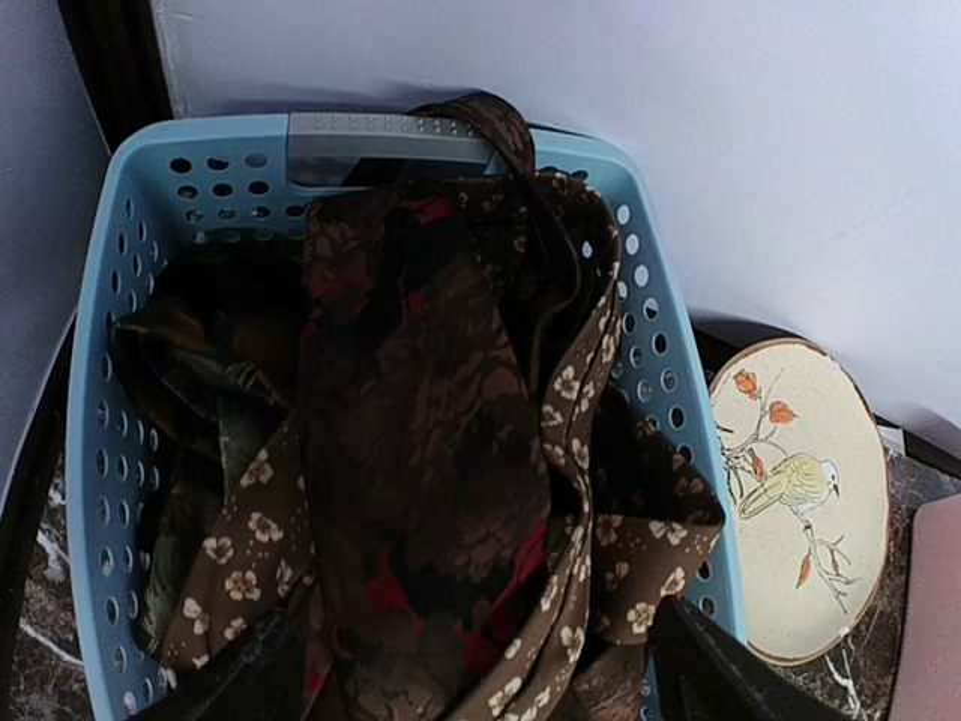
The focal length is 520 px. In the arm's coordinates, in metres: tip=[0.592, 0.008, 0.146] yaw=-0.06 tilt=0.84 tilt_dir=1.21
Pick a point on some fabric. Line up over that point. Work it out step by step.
Fabric: at (466, 518)
Where the gripper would land: (443, 619)
Error right in the picture ≈ 0.006 m
Error up in the picture ≈ 0.026 m
Picture right, in the arm's axes = (cos(yaw), sin(yaw)) = (cos(-0.06), sin(-0.06)) = (0.998, -0.060)
Picture up, in the arm's axes = (-sin(yaw), cos(yaw)) = (0.060, 0.998)
Move = error right × picture right + error up × picture up = 0.006 × (0.998, -0.060) + 0.026 × (0.060, 0.998) = (0.008, 0.026) m
Target = tip + move = (0.592, 0.008) + (0.008, 0.026) = (0.600, 0.034) m
Length of the move = √(0.008² + 0.026²) = 0.027 m
Lined up already (within 0.02 m)? 0.027 ≥ 0.02, so no
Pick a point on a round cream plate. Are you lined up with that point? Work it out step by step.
Round cream plate: at (802, 451)
Where the gripper would land: (443, 619)
Error right in the picture ≈ 0.255 m
Error up in the picture ≈ 0.062 m
Picture right, in the arm's axes = (cos(yaw), sin(yaw)) = (cos(-0.06), sin(-0.06)) = (0.998, -0.060)
Picture up, in the arm's axes = (-sin(yaw), cos(yaw)) = (0.060, 0.998)
Move = error right × picture right + error up × picture up = 0.255 × (0.998, -0.060) + 0.062 × (0.060, 0.998) = (0.258, 0.047) m
Target = tip + move = (0.592, 0.008) + (0.258, 0.047) = (0.850, 0.055) m
Length of the move = √(0.258² + 0.047²) = 0.262 m
Lined up (within 0.02 m)? 0.262 ≥ 0.02, so no
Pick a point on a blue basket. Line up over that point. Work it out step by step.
Blue basket: at (188, 179)
Where the gripper would land: (443, 619)
Error right in the picture ≈ -0.095 m
Error up in the picture ≈ 0.147 m
Picture right, in the arm's axes = (cos(yaw), sin(yaw)) = (cos(-0.06), sin(-0.06)) = (0.998, -0.060)
Picture up, in the arm's axes = (-sin(yaw), cos(yaw)) = (0.060, 0.998)
Move = error right × picture right + error up × picture up = -0.095 × (0.998, -0.060) + 0.147 × (0.060, 0.998) = (-0.086, 0.152) m
Target = tip + move = (0.592, 0.008) + (-0.086, 0.152) = (0.506, 0.160) m
Length of the move = √((-0.086)² + 0.152²) = 0.175 m
Lined up already (within 0.02 m)? 0.175 ≥ 0.02, so no
